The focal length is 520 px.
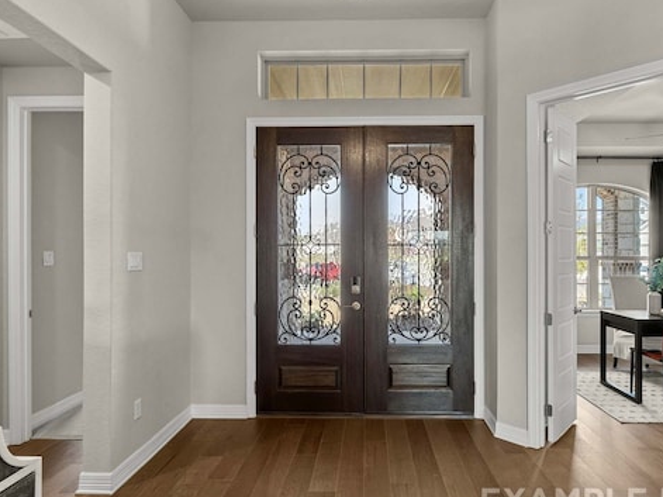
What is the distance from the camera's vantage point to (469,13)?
395 centimetres

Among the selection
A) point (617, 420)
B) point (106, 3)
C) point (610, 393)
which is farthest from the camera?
point (610, 393)

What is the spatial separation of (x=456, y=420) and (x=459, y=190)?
180cm

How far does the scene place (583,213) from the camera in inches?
277

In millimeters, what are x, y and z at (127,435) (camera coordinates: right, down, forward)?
(-1200, 1105, 3131)

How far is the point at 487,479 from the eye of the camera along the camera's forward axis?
2.99 metres

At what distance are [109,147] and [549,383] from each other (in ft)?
10.4

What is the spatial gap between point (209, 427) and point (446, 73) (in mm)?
3356

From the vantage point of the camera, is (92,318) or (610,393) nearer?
(92,318)

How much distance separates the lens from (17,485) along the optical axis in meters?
1.49

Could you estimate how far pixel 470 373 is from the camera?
13.3 feet

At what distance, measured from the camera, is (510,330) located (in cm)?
363

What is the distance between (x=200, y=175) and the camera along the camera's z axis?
419 cm

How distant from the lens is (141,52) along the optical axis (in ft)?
10.9

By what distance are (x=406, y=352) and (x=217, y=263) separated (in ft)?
5.44

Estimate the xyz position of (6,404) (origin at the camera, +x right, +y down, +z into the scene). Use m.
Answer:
(-2.27, 1.09, 3.75)

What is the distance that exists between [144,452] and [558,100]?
348cm

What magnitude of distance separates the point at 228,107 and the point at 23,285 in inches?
77.5

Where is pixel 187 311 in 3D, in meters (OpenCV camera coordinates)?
(-1.12, 0.50, 4.13)

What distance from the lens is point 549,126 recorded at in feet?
11.4

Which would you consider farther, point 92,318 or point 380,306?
point 380,306

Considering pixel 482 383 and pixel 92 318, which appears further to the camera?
pixel 482 383

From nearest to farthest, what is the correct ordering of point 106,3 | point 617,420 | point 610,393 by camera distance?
point 106,3
point 617,420
point 610,393
